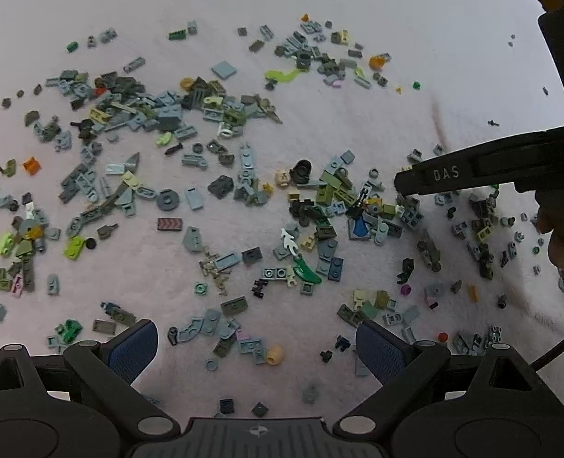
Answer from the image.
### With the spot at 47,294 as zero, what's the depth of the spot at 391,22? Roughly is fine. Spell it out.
sixteen centimetres

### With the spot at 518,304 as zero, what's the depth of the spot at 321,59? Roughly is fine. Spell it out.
five centimetres

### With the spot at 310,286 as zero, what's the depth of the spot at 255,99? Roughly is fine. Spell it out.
four centimetres

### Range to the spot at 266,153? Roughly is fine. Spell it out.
twenty-six centimetres

